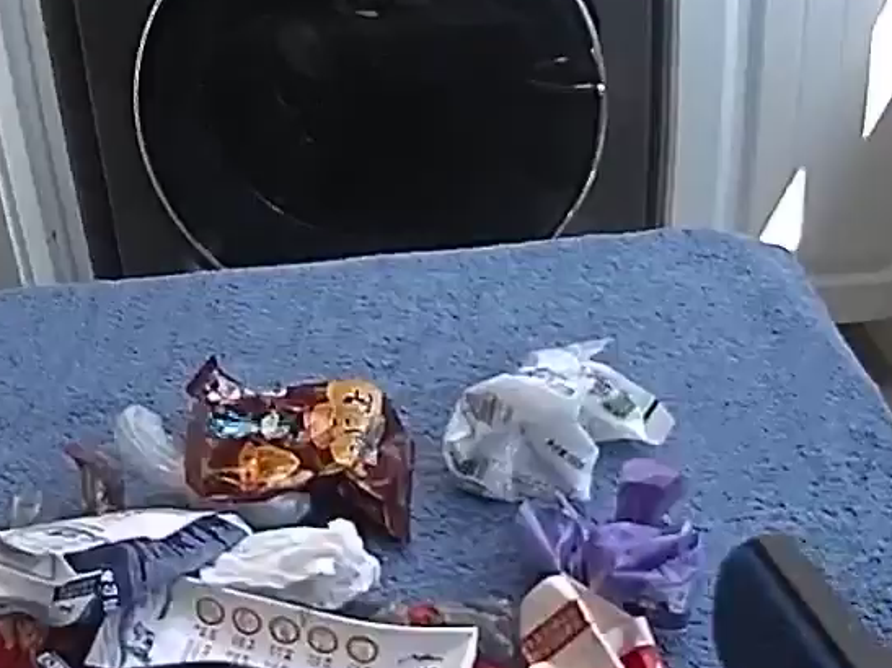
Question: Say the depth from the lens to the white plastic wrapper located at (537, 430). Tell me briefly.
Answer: Roughly 17.0 in.

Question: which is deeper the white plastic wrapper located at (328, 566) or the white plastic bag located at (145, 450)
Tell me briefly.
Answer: My answer is the white plastic bag.

